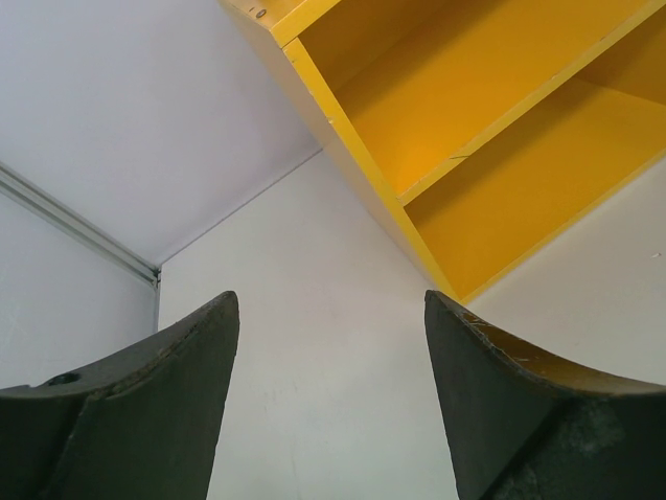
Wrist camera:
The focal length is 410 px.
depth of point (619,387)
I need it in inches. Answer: 2.5
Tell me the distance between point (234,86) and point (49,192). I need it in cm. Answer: 39.8
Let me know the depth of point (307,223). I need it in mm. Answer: 696
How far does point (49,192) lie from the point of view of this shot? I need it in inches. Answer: 29.5
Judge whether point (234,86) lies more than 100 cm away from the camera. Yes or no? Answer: no
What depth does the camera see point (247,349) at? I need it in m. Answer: 0.596
